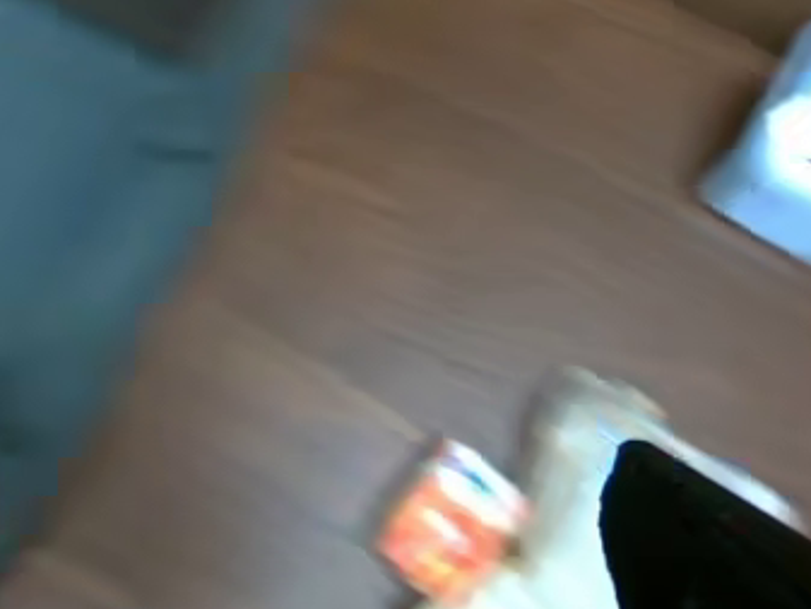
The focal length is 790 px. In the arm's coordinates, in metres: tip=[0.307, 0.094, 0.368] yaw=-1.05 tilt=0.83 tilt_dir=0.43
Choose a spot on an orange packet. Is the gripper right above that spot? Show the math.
Orange packet: pixel (451, 525)
Where the gripper would land: (222, 497)
Gap right in the picture ≈ 0.125 m
Gap up in the picture ≈ -0.013 m
Picture right, in the arm's axes = (cos(yaw), sin(yaw)) = (cos(-1.05), sin(-1.05)) = (0.498, -0.867)
Picture up, in the arm's axes = (-sin(yaw), cos(yaw)) = (0.867, 0.498)
Move = gap right × picture right + gap up × picture up = 0.125 × (0.498, -0.867) + (-0.013) × (0.867, 0.498) = (0.051, -0.115) m
New position = tip + move = (0.307, 0.094) + (0.051, -0.115) = (0.358, -0.021) m
Distance to move = √(0.051² + (-0.115)²) = 0.126 m
Lined up (within 0.02 m)? 0.126 ≥ 0.02, so no
